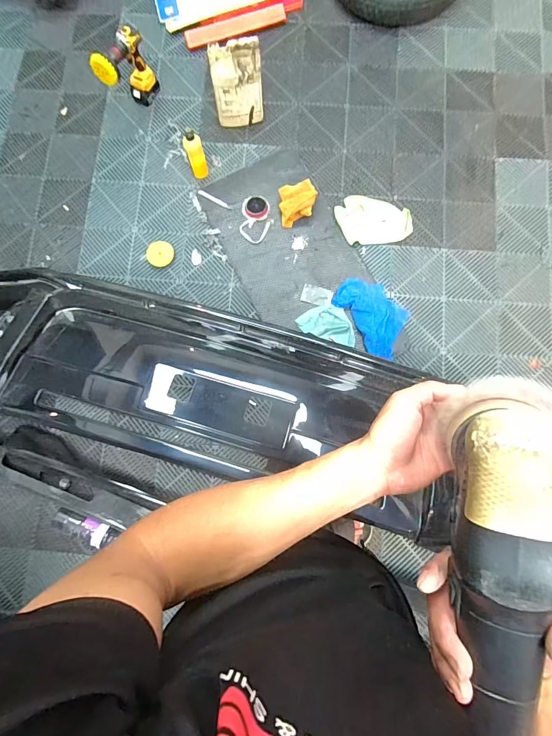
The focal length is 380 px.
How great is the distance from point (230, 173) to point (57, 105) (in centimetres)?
70.3

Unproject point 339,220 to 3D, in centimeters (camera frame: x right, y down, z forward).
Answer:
(23.4, -54.6, 140.1)

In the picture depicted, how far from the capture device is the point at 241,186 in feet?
4.634

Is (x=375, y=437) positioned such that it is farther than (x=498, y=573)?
Yes

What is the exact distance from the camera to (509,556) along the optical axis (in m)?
0.227

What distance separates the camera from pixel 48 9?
149.7 cm

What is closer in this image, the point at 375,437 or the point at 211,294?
the point at 375,437

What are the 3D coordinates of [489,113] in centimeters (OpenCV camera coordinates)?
(83.4, -99.4, 147.4)

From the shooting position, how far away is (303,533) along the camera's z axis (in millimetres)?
339

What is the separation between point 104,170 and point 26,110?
0.405m

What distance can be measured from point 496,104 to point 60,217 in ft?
5.672

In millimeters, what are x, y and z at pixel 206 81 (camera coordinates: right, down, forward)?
(-278, -1136, 1498)

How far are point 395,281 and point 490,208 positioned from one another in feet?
1.529

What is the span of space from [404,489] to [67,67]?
6.236 ft

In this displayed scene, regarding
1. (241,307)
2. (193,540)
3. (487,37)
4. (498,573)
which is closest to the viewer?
(498,573)

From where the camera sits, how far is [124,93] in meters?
1.433

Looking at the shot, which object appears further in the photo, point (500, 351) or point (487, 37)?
point (487, 37)

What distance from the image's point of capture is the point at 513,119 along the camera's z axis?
1468 millimetres

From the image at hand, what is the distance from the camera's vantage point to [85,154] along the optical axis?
1.409 metres

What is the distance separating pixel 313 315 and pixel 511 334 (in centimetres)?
72.2

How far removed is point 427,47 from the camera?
4.953ft

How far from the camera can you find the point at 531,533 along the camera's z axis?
0.732 ft

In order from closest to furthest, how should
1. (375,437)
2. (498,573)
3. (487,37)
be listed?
(498,573) < (375,437) < (487,37)
